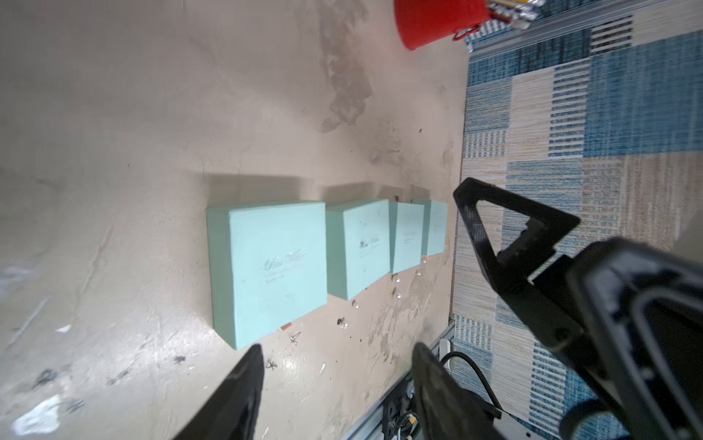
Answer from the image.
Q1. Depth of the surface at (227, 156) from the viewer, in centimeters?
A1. The camera sees the surface at (227, 156) at a depth of 18.8 cm.

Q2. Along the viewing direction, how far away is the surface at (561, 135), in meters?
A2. The estimated depth of the surface at (561, 135) from the camera is 0.565 m.

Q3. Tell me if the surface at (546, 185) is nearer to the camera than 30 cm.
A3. no

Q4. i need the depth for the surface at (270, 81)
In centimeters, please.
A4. From where the picture was taken, the surface at (270, 81) is about 21.2 cm away.

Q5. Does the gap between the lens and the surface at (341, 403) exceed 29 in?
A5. no

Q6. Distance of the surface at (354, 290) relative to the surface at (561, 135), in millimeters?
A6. The 3D distance between the surface at (561, 135) and the surface at (354, 290) comes to 630 mm.

